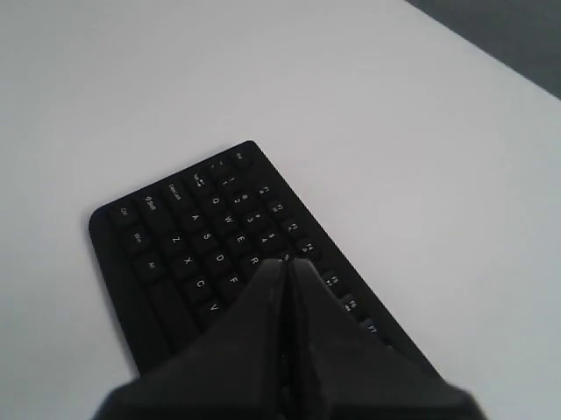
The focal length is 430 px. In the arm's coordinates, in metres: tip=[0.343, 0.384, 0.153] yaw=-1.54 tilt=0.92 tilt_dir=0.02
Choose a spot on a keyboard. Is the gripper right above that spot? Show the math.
Keyboard: pixel (181, 244)
Spot straight below the gripper: (271, 397)
Offset right in the picture ≈ -0.063 m
Offset up in the picture ≈ 0.091 m
Picture right, in the arm's axes = (cos(yaw), sin(yaw)) = (cos(-1.54), sin(-1.54)) = (0.031, -1.000)
Picture up, in the arm's axes = (-sin(yaw), cos(yaw)) = (1.000, 0.031)
Move = offset right * picture right + offset up * picture up = -0.063 * (0.031, -1.000) + 0.091 * (1.000, 0.031) = (0.089, 0.066) m
Target = tip + move = (0.343, 0.384) + (0.089, 0.066) = (0.432, 0.450) m
Length of the move = sqrt(0.089^2 + 0.066^2) = 0.111 m
Lined up (within 0.02 m)? 0.111 >= 0.02, so no
